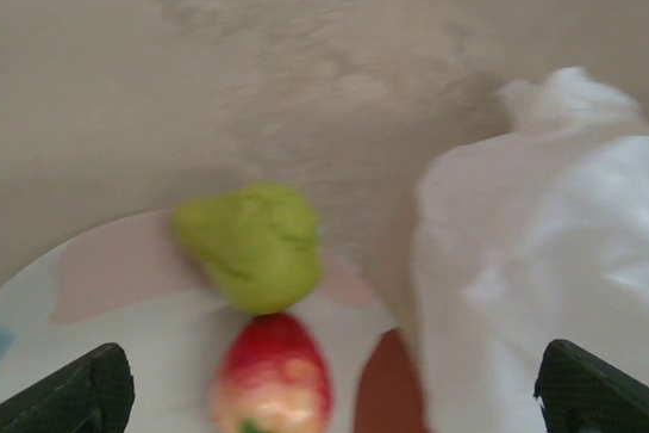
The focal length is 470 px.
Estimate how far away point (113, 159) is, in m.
0.29
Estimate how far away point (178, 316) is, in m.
0.26
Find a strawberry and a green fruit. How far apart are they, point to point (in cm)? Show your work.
Strawberry: at (270, 389), depth ≈ 20.8 cm
Green fruit: at (253, 234), depth ≈ 22.3 cm
Difference in the image plane ≈ 6.9 cm
Depth difference = 22.3 - 20.8 = 1.5 cm
Straight-line distance = sqrt(difference in the image plane^2 + depth difference^2) = sqrt(6.9^2 + 1.5^2) = 7.1 cm
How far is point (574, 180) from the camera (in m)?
0.17
